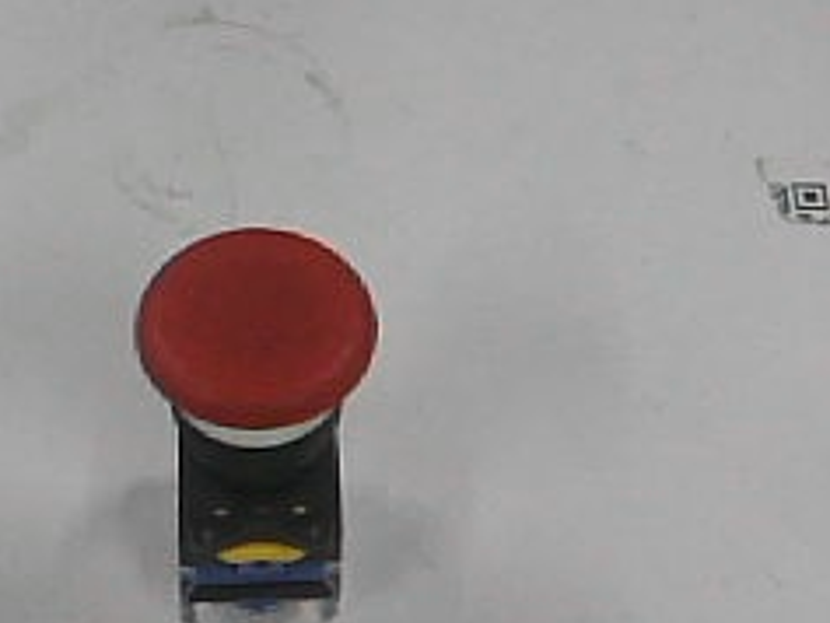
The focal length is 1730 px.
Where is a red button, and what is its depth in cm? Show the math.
Position in the image: (257, 327)
Opposite edges: (138, 329), (376, 329)
Apparent size = 376 − 138 = 238 px
Real size ≈ 3.7 cm
Distance from the camera = focal length × real size ÷ apparent size = 1730 × 3.7 ÷ 238 = 26.9 cm
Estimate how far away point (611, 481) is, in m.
0.349
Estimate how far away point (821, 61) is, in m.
0.417
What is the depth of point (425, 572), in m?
0.335
